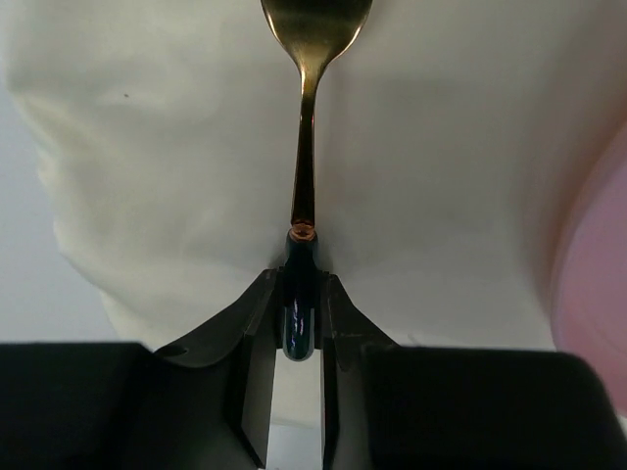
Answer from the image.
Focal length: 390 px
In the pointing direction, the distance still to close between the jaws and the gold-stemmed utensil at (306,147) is one centimetre.
